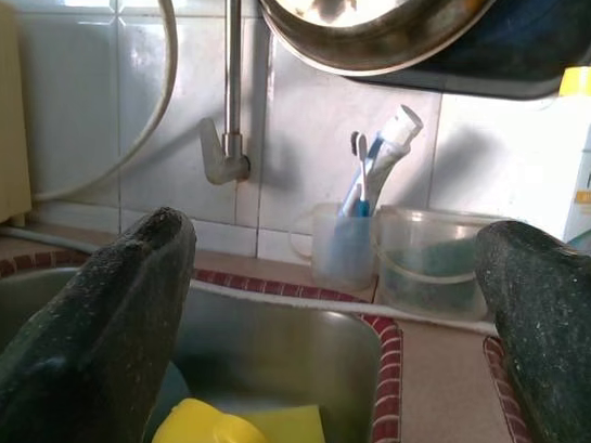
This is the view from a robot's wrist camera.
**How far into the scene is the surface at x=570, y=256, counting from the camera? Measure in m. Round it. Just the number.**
0.08

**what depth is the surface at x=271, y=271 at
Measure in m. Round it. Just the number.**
0.49

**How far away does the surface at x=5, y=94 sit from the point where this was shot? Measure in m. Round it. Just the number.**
0.50

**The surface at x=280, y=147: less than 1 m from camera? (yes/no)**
yes

